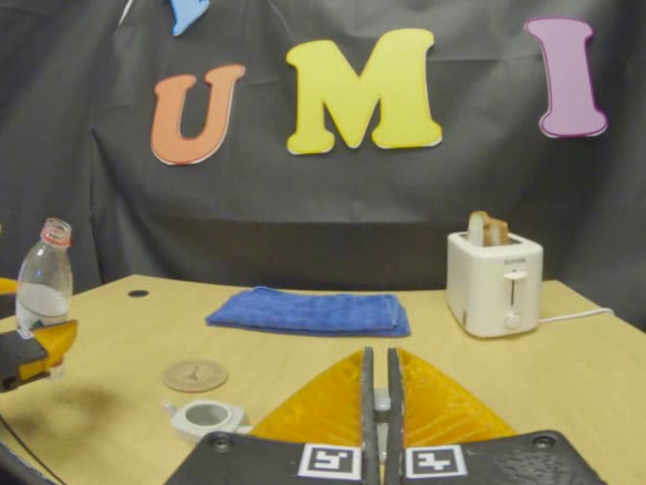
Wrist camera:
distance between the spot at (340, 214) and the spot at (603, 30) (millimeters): 776
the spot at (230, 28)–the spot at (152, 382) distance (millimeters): 1049
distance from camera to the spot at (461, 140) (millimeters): 670
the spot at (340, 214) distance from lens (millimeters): 799
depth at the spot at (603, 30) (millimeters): 444
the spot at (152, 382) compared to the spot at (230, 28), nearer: spot at (152, 382)
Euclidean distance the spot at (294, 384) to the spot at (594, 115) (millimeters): 760
